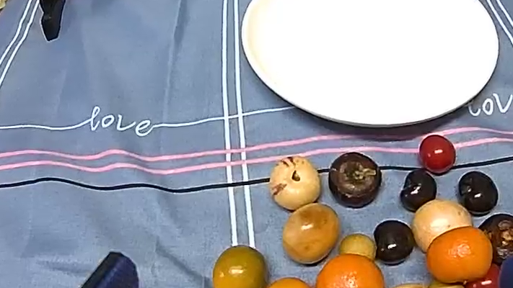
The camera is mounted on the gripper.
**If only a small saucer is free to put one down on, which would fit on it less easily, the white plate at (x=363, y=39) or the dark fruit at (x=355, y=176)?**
the white plate

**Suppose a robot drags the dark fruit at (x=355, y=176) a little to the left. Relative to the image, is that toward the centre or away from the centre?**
toward the centre

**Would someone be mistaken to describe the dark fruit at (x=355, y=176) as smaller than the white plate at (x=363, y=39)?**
no

